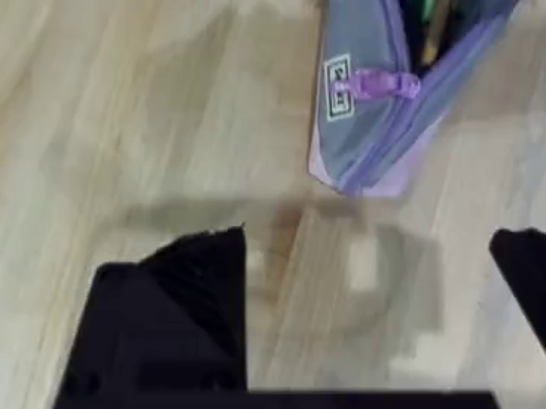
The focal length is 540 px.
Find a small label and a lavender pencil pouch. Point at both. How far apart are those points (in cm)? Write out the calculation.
Small label: at (338, 64), depth ≈ 34.8 cm
Lavender pencil pouch: at (386, 100), depth ≈ 31.6 cm
Gap in the image plane ≈ 3.7 cm
Depth gap = 34.8 - 31.6 = 3.2 cm
Distance = √(gap in the image plane² + depth gap²) = √(3.7² + 3.2²) = 4.9 cm
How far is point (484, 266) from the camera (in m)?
0.388
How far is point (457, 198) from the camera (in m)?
0.393
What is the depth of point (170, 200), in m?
0.399
